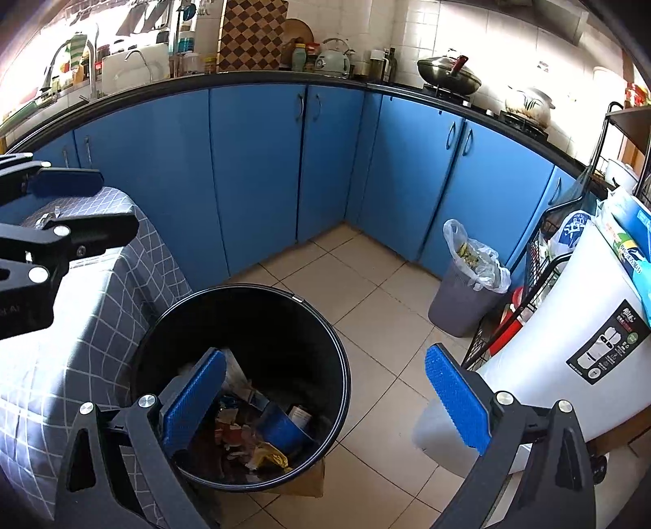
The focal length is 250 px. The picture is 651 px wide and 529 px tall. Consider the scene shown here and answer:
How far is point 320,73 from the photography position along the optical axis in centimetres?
98.4

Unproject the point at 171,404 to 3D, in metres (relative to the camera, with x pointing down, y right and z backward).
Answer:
(0.042, -0.051, -0.063)

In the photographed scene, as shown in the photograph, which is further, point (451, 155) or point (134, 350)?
point (451, 155)

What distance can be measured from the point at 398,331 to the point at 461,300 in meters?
0.270

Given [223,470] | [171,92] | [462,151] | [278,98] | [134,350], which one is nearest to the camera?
[134,350]

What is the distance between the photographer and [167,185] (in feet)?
1.823

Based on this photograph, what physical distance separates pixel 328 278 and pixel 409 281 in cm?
38.1

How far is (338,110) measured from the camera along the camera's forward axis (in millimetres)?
852

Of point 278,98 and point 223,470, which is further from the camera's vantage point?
point 278,98

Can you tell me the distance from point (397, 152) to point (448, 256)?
511 mm

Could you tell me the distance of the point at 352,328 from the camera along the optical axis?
2.991ft

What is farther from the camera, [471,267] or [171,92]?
[471,267]

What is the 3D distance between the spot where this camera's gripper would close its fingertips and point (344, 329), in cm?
79.5

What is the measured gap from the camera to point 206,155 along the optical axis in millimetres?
597

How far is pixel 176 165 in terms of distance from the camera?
1.782 feet

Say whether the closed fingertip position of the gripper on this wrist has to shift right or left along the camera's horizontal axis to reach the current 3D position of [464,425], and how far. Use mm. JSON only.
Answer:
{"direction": "right", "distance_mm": 48}

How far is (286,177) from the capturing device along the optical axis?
887 mm

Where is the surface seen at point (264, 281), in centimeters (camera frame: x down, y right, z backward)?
(2.0, -25.2, -102.0)

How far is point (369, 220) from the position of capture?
1255 millimetres

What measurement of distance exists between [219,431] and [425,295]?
99.4cm

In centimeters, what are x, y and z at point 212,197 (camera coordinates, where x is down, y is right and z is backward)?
(-24.8, -35.3, -70.2)

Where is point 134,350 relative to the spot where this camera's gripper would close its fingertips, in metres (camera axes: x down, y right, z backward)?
(0.041, -0.201, -0.068)

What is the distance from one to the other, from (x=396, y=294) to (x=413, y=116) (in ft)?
2.508

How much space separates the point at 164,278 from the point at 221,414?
0.240m

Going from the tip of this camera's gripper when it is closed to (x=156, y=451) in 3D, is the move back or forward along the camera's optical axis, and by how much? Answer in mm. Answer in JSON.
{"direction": "back", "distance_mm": 88}

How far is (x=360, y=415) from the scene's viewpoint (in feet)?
2.229

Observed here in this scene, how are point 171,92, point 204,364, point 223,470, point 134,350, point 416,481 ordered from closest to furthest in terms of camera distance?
point 204,364 → point 134,350 → point 223,470 → point 171,92 → point 416,481
